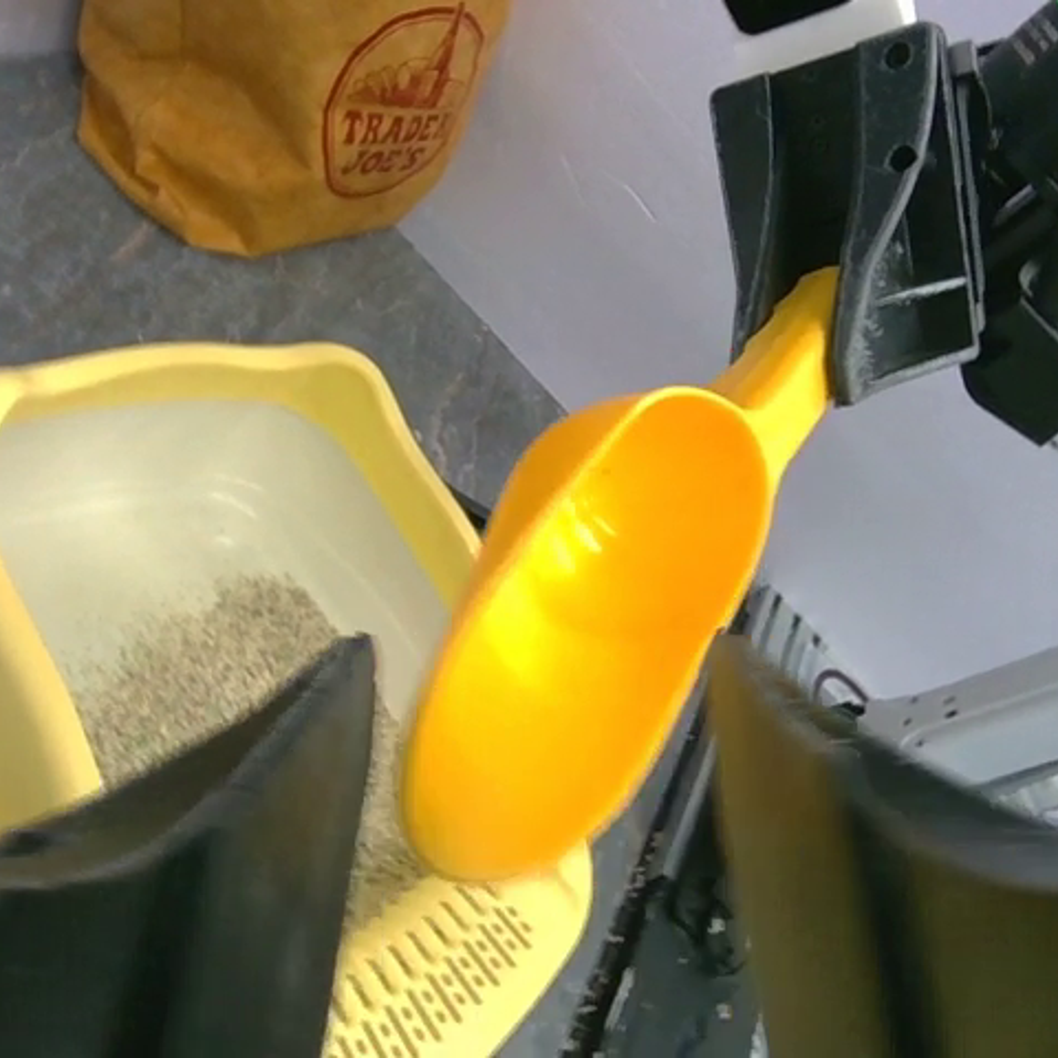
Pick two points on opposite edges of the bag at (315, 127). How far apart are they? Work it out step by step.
Physical size ≈ 28.0 cm
Edge pixels: (80, 127), (461, 127)
Size in pixels = 461 - 80 = 381 px
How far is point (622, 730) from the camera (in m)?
0.175
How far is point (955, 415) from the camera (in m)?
0.820
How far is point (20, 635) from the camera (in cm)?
32.5
